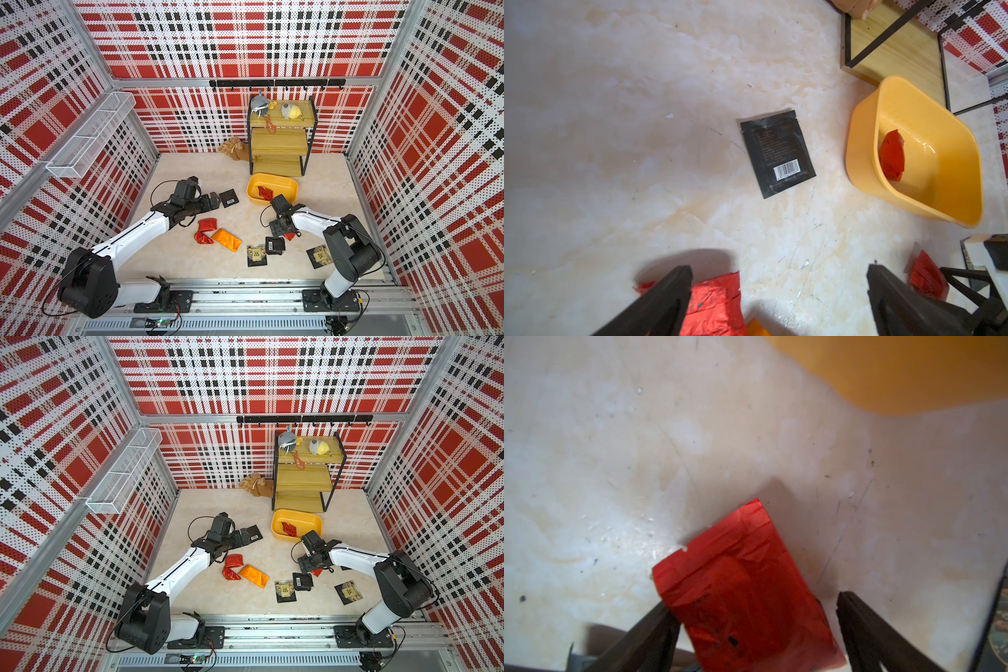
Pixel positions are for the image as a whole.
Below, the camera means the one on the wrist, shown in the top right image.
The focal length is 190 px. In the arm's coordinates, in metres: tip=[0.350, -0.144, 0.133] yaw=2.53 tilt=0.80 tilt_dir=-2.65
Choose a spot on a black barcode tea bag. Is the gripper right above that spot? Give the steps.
Black barcode tea bag: at (777, 153)
Spot straight below the gripper: (729, 243)
Gap right in the image ≈ 0.052 m
Gap up in the image ≈ 0.096 m
Image right, in the arm's axes = (cos(yaw), sin(yaw)) = (cos(2.53), sin(2.53)) = (-0.819, 0.574)
Image up, in the arm's axes = (-sin(yaw), cos(yaw)) = (-0.574, -0.819)
Move = gap right * image right + gap up * image up = 0.052 * (-0.819, 0.574) + 0.096 * (-0.574, -0.819) = (-0.098, -0.049) m
New position = tip + move = (0.350, -0.144) + (-0.098, -0.049) = (0.252, -0.193) m
Distance to move = sqrt((-0.098)^2 + (-0.049)^2) = 0.110 m
Lined up (within 0.02 m)? 0.110 >= 0.02, so no
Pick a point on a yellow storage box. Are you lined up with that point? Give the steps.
Yellow storage box: at (865, 123)
Spot straight below the gripper: (729, 243)
Gap right in the image ≈ 0.158 m
Gap up in the image ≈ 0.135 m
Image right, in the arm's axes = (cos(yaw), sin(yaw)) = (cos(2.53), sin(2.53)) = (-0.819, 0.574)
Image up, in the arm's axes = (-sin(yaw), cos(yaw)) = (-0.574, -0.819)
Move = gap right * image right + gap up * image up = 0.158 * (-0.819, 0.574) + 0.135 * (-0.574, -0.819) = (-0.207, -0.020) m
New position = tip + move = (0.350, -0.144) + (-0.207, -0.020) = (0.143, -0.164) m
Distance to move = sqrt((-0.207)^2 + (-0.020)^2) = 0.208 m
Lined up (within 0.02 m)? 0.208 >= 0.02, so no
